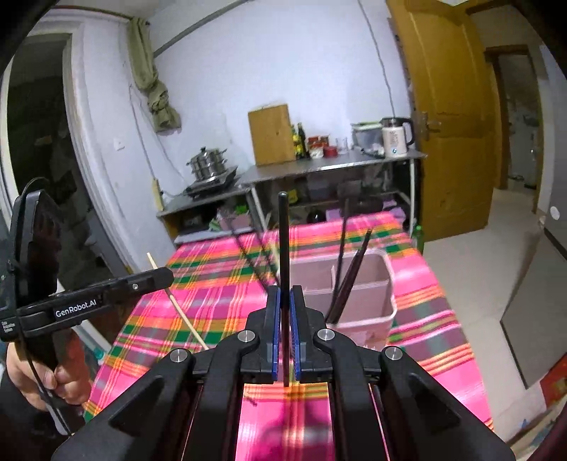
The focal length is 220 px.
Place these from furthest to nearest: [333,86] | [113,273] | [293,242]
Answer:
[113,273]
[333,86]
[293,242]

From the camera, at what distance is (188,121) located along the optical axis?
1.50 meters

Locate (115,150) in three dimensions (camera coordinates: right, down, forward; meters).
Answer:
(-1.074, -0.566, 1.017)

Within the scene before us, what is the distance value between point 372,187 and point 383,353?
1.61 meters

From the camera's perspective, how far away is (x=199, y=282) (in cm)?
55.5

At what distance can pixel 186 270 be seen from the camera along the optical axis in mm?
623

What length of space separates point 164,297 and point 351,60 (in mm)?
1824

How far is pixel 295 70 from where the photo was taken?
1.26 m

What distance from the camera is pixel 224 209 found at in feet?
4.76

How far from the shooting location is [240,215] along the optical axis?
139.1 cm

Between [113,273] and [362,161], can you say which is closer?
[362,161]

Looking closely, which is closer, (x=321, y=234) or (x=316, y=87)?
(x=321, y=234)

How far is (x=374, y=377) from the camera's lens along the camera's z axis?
6.2 centimetres

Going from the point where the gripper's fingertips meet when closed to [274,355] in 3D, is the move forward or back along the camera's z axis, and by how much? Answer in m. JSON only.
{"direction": "back", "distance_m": 0.057}

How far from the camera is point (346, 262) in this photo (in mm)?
298

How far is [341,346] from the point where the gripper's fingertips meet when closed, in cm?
6.1

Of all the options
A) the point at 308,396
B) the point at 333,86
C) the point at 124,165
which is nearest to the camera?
the point at 308,396

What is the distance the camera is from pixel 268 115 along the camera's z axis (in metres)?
1.43

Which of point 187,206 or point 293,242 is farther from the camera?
point 187,206

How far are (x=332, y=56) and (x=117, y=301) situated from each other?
181.3 centimetres

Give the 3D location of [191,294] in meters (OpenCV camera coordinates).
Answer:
(-0.235, 0.144, 0.519)

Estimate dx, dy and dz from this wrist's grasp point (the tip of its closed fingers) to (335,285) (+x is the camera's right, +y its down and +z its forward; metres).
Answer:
(0.064, 0.021, 0.127)

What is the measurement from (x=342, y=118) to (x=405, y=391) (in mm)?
1716

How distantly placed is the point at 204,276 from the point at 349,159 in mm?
1121

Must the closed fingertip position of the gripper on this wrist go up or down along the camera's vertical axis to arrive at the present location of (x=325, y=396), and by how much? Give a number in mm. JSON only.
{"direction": "down", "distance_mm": 188}

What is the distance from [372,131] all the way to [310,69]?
668mm

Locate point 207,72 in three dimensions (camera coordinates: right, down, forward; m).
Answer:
(-0.597, -1.317, 1.287)
